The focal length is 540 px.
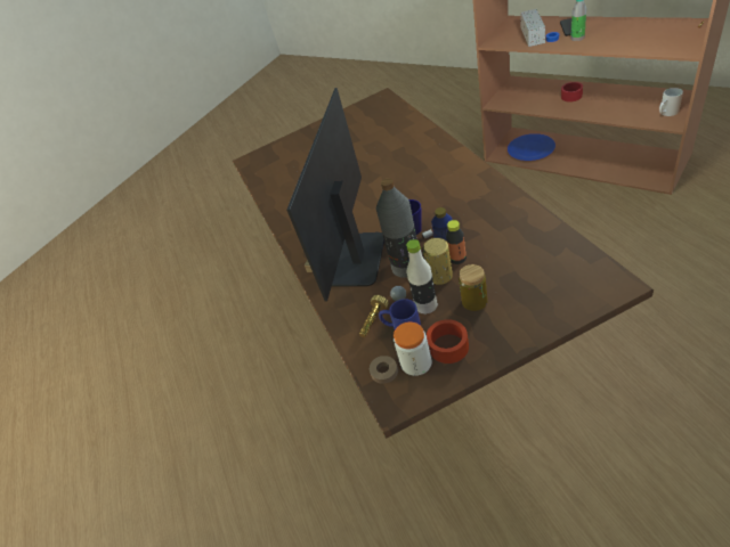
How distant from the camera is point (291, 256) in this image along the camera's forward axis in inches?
67.60

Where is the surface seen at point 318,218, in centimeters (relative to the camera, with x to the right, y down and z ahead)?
(-11.7, -13.9, 134.7)

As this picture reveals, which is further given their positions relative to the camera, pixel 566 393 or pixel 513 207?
pixel 566 393

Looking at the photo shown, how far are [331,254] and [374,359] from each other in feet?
0.981

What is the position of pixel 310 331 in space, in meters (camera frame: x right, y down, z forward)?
(-0.241, 0.254, 2.371)

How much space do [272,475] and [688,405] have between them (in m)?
1.416

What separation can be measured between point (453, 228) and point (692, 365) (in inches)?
42.28

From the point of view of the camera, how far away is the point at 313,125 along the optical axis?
88.43 inches

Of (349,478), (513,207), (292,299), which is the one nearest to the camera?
(513,207)

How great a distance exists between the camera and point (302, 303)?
8.182ft

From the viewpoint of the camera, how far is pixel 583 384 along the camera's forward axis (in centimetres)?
194.7

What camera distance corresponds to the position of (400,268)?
152.5 centimetres

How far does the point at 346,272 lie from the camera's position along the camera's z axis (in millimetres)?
1601

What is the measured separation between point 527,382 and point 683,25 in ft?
4.985

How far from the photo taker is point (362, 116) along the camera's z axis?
2.205 m

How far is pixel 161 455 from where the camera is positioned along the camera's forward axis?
2.095m

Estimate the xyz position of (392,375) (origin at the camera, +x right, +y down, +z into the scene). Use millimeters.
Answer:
(66, 247, 1318)

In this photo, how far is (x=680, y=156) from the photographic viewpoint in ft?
7.628

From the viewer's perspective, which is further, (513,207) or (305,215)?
(513,207)

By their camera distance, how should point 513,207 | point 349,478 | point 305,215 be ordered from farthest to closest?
point 349,478
point 513,207
point 305,215

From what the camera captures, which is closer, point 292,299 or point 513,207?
point 513,207

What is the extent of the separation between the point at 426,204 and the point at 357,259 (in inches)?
12.48

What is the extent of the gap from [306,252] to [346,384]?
3.300 ft
